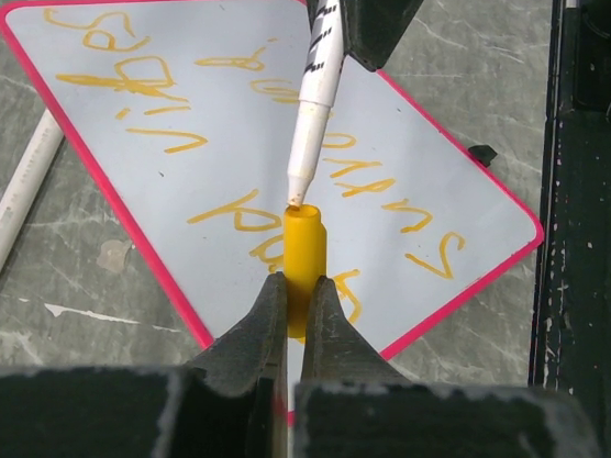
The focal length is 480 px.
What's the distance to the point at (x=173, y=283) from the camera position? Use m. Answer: Somewhere near 0.242 metres.
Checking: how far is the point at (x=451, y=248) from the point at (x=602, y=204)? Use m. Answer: Estimated: 0.167 metres.
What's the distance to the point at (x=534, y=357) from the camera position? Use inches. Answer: It's roughly 14.0 inches from the lens.
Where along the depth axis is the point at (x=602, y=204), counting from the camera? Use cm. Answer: It's 38.4 centimetres away.
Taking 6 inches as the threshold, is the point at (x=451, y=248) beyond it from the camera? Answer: yes
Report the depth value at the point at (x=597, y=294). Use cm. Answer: That's 36.1 centimetres.
